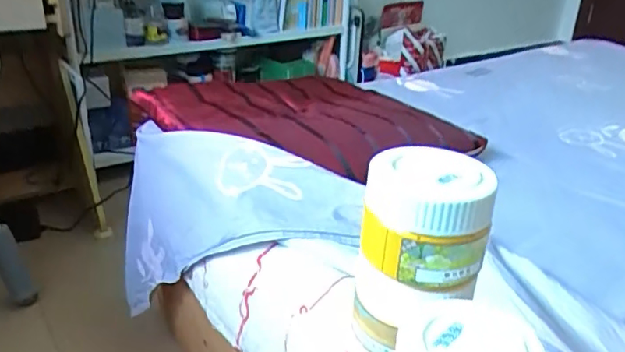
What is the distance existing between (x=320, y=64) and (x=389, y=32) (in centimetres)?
28.8

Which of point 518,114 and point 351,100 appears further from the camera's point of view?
point 518,114

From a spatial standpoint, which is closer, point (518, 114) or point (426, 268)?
point (426, 268)

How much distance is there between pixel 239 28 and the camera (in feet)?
5.21

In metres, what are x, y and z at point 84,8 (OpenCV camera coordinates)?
(-0.565, -0.414, 1.344)

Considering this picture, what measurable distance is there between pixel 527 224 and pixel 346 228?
23.8cm

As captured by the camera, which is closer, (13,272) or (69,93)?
(13,272)

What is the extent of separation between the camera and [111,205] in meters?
1.54

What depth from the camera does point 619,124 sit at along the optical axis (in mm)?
1033

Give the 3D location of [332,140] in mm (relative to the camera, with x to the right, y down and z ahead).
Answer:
(31, -55, 839)

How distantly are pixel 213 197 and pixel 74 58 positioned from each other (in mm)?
923

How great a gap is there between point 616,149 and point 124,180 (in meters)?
1.19

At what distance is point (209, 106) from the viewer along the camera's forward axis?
0.86 metres

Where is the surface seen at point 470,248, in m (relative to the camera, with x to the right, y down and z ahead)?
(0.074, 0.034, 0.254)

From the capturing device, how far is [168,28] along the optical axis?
154.7 cm

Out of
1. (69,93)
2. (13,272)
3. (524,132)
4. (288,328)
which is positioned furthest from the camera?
(69,93)

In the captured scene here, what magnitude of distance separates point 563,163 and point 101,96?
111.7 centimetres

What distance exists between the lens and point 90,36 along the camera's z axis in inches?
54.13

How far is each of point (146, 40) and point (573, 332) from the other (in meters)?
1.31

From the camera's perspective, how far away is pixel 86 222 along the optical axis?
1.50m

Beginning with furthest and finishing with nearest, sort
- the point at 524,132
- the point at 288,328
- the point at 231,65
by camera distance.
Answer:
1. the point at 231,65
2. the point at 524,132
3. the point at 288,328

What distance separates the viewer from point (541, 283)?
55.7 cm

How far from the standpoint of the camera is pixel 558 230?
2.292ft
